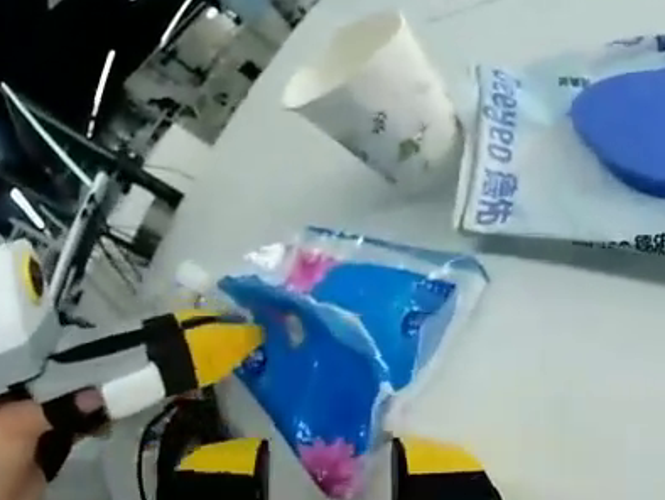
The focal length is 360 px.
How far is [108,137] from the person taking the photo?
414.6 cm

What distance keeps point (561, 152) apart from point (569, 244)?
4.1 cm

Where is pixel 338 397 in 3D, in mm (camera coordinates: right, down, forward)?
(3, 61, 139)

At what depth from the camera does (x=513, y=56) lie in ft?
0.61

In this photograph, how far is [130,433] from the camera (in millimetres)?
309

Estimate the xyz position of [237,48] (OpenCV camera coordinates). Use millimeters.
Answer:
(-1146, -2525, 3814)

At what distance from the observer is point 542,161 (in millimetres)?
131

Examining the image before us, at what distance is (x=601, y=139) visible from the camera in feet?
0.36

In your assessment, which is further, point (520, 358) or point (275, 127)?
point (275, 127)

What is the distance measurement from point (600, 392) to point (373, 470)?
9.2 centimetres

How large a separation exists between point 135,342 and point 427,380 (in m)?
0.15

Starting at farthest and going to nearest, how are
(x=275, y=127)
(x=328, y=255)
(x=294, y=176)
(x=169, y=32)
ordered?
(x=169, y=32), (x=275, y=127), (x=294, y=176), (x=328, y=255)

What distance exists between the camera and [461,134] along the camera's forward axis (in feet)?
0.53

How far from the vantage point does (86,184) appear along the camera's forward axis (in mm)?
437

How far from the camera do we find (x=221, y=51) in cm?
387.2

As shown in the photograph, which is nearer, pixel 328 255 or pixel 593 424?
pixel 593 424

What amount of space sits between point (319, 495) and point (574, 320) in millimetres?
128

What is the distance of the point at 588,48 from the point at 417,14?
0.23m

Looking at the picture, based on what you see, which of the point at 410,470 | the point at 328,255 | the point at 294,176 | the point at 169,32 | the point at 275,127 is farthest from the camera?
the point at 169,32

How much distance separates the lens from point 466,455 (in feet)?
0.27

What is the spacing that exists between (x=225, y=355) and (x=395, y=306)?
0.10 meters

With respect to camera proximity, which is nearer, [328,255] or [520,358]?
[520,358]

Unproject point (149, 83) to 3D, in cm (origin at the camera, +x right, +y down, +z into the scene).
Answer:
(-245.8, -233.1, 404.7)
